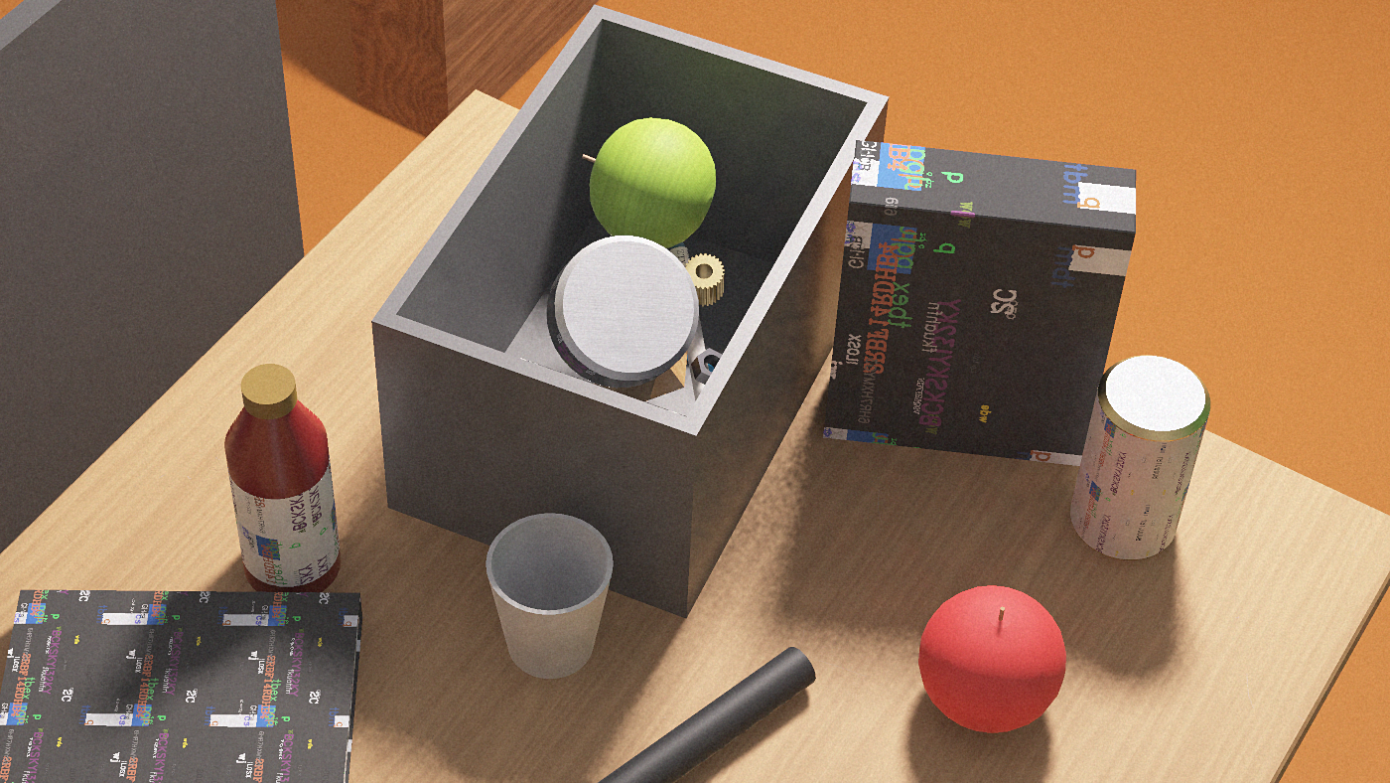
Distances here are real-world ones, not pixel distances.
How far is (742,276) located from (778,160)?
0.320ft

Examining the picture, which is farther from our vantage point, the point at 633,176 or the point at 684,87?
the point at 684,87

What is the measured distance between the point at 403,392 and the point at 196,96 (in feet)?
1.579

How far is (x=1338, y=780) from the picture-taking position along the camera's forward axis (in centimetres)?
253.8

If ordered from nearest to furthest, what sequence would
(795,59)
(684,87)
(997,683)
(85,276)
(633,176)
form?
(997,683) < (633,176) < (684,87) < (85,276) < (795,59)

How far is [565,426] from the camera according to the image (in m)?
1.476

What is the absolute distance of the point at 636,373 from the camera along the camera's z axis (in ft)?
4.924

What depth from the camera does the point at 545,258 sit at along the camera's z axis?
170.6cm

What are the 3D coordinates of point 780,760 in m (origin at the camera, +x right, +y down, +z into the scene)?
(0.049, 0.211, 1.498)

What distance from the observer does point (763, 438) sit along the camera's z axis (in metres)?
1.598

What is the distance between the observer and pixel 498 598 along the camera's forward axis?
1476mm

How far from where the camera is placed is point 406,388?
151.2cm

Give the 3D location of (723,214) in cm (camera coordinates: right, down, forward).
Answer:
(1.9, -11.7, 173.7)

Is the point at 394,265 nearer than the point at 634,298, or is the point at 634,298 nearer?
the point at 634,298

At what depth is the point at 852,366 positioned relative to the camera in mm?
1602

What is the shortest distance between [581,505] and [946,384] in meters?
0.245
